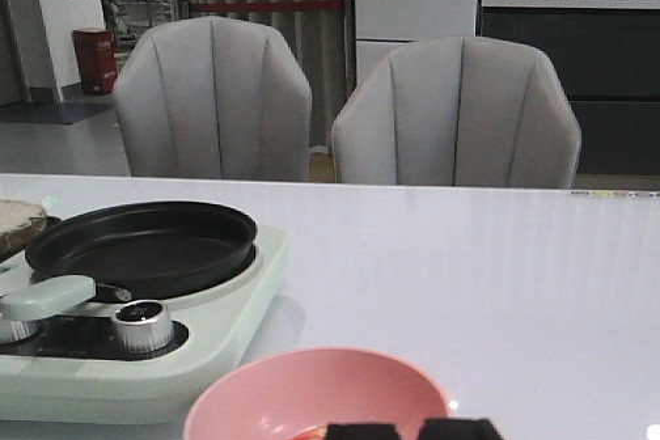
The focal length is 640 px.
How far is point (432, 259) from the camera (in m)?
0.666
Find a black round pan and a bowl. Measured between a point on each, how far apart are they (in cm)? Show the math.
Black round pan: pixel (160, 250), depth ≈ 53.0 cm
Bowl: pixel (283, 394), depth ≈ 37.7 cm
Offset across the image ≈ 15.8 cm
Depth offset = 53.0 − 37.7 = 15.3 cm
Straight-line distance = √(offset across the image² + depth offset²) = √(15.8² + 15.3²) = 22.0 cm
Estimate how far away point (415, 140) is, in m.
1.327
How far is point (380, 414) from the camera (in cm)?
37.8
